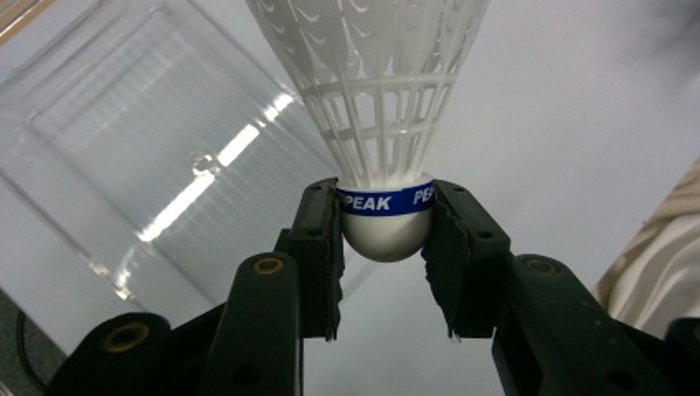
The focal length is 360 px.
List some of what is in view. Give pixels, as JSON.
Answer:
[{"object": "white plastic shuttlecock", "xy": [375, 116]}, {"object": "clear plastic tray", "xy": [108, 155]}]

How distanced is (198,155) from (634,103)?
38.6 centimetres

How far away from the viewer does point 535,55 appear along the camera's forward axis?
12.65 inches

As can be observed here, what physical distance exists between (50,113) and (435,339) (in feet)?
1.191

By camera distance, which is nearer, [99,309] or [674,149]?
[99,309]

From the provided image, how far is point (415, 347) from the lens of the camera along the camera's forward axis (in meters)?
0.289

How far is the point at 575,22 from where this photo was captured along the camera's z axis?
32.7 cm

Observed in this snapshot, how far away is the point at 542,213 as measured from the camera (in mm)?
307

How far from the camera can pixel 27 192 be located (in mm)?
283

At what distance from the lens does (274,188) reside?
0.295 metres

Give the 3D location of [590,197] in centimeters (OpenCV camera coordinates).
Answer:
(21.0, -0.1, 31.1)

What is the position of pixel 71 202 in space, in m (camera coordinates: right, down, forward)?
(-0.223, 0.003, 0.284)

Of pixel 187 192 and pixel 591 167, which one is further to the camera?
pixel 591 167

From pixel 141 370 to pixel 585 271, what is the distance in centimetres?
34.5

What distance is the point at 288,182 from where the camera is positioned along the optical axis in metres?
0.296

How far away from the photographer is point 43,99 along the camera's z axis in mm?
290
